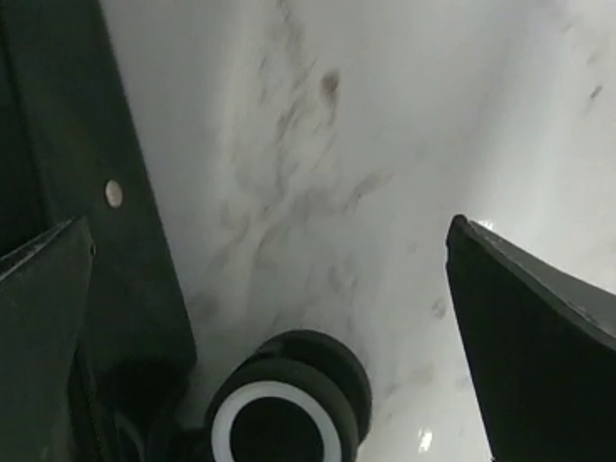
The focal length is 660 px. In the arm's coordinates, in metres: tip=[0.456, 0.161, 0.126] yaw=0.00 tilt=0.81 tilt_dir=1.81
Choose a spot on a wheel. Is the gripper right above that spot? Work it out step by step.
Wheel: at (283, 431)
Going straight down, the gripper lands at: (336, 177)
Offset right in the picture ~ -0.012 m
Offset up in the picture ~ -0.084 m
Picture right, in the arm's axes = (cos(yaw), sin(yaw)) = (cos(0.00), sin(0.00)) = (1.000, 0.000)
Picture up, in the arm's axes = (-sin(yaw), cos(yaw)) = (0.000, 1.000)
Move = offset right * picture right + offset up * picture up = -0.012 * (1.000, 0.000) + (-0.084) * (0.000, 1.000) = (-0.012, -0.084) m
Target = tip + move = (0.456, 0.161) + (-0.012, -0.084) = (0.444, 0.077) m
Distance to move = sqrt((-0.012)**2 + (-0.084)**2) = 0.085 m
Lined up (within 0.02 m)? 0.085 >= 0.02, so no
